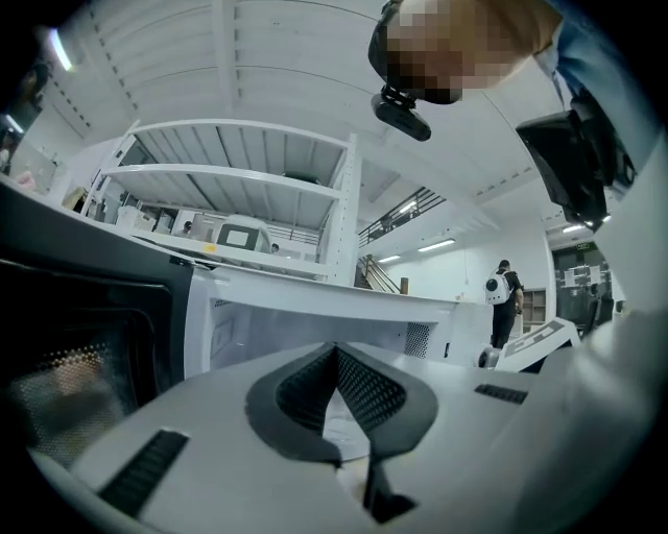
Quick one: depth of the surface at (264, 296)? 5.2 in
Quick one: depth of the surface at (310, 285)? 5.7 in
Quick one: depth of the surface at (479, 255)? 116.0 in
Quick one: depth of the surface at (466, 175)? 70.1 in
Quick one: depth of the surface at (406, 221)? 168.9 in
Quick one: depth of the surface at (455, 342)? 7.5 in
